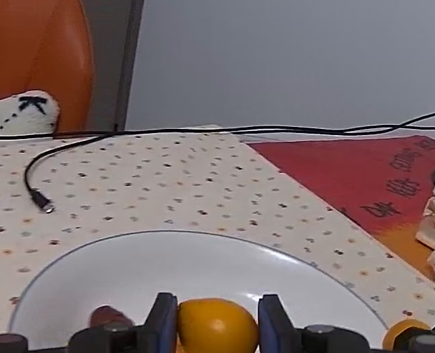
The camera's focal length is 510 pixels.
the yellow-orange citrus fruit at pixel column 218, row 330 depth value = 14.0cm
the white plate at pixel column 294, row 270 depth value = 32.8cm
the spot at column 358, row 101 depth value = 108.5cm
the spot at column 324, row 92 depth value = 116.4cm
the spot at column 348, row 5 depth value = 107.1cm
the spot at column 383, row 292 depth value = 38.3cm
